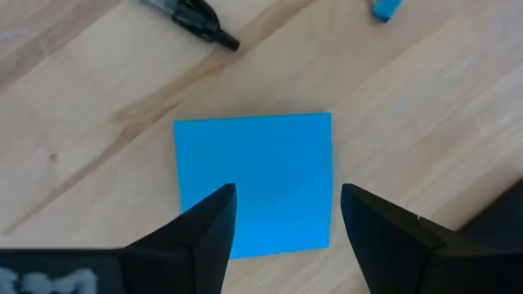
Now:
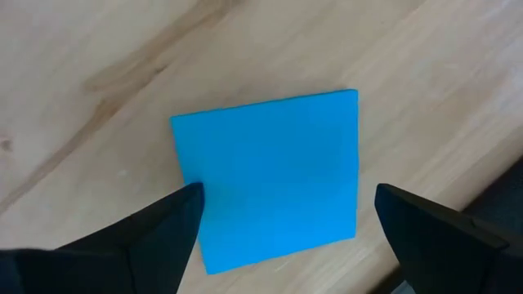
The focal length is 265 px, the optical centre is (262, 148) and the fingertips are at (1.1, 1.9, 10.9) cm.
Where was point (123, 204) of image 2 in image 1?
[135, 210]
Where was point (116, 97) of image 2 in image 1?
[136, 126]
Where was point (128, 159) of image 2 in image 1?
[142, 174]
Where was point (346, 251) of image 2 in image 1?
[324, 272]
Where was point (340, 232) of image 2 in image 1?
[315, 240]
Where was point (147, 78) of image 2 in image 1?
[161, 113]
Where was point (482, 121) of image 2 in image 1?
[454, 162]
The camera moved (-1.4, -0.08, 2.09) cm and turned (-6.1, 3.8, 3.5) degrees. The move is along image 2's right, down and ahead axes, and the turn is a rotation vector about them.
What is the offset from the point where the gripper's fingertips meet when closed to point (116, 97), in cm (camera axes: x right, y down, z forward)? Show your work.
Same point in image 1: (136, 126)
Lens distortion: small
Corrected for the turn = (136, 126) rotated by (6.1, -3.8, -3.5) degrees = (110, 105)
Shift in y = 105 - 97 = 8 px, too small to triangulate
Depth by eye ≈ 8.9 cm
Right of the camera = (x - centre x) × depth / focal length = (116 - 262) × 8.9 / 265 = -4.9 cm
Down from the camera = (y - centre y) × depth / focal length = (97 - 148) × 8.9 / 265 = -1.7 cm
Offset = (right, down, depth) - fingertips = (-4.9, -1.7, 8.9) - (1.1, 1.9, 10.9) = (-6.0, -3.6, -2.0) cm
Would closing now pinch that exact spot? no
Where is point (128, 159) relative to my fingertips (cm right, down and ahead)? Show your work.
Same point in image 1: (142, 174)
Lens distortion: small
Corrected for the turn = (142, 174) rotated by (6.1, -3.8, -3.5) degrees = (122, 154)
Shift in x = 122 - 128 = -6 px, too small to triangulate
Depth by eye ≈ 9.7 cm
Right of the camera = (x - centre x) × depth / focal length = (128 - 262) × 9.7 / 265 = -4.9 cm
Down from the camera = (y - centre y) × depth / focal length = (159 - 148) × 9.7 / 265 = 0.4 cm
Offset = (right, down, depth) - fingertips = (-4.9, 0.4, 9.7) - (1.1, 1.9, 10.9) = (-6.0, -1.5, -1.2) cm
Would closing now pinch that exact spot? no
